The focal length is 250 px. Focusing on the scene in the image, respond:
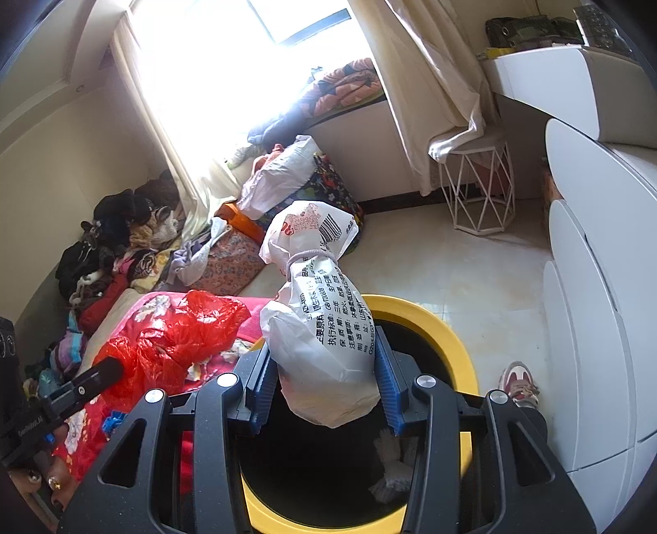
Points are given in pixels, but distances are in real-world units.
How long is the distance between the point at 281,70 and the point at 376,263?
5.208 ft

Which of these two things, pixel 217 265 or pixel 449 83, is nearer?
pixel 449 83

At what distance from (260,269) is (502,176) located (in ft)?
4.913

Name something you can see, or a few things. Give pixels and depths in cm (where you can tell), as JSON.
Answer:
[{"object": "red bag", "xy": [173, 341]}, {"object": "shoe", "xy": [520, 382], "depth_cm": 45.9}, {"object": "tied white printed bag", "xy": [325, 329], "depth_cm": 10.2}, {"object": "bin", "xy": [452, 341], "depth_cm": 19.4}]

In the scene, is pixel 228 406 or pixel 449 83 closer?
pixel 228 406

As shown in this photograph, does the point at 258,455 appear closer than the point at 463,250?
Yes

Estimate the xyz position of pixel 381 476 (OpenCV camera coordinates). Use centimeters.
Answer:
(7.3, 27.6, 24.9)

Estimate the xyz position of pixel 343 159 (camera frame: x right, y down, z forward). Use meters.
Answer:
(0.098, -0.629, 1.341)

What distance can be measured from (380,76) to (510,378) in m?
1.186

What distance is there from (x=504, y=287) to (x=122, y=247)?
221.6 cm

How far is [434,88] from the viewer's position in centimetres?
77.4

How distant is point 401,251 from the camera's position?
3.847ft

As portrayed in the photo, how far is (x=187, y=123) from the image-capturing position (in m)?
1.435

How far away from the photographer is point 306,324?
0.101 metres

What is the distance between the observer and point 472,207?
1.088 meters

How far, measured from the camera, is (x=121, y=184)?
185.4 cm

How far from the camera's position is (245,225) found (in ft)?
5.490

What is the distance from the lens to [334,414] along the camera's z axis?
0.104m
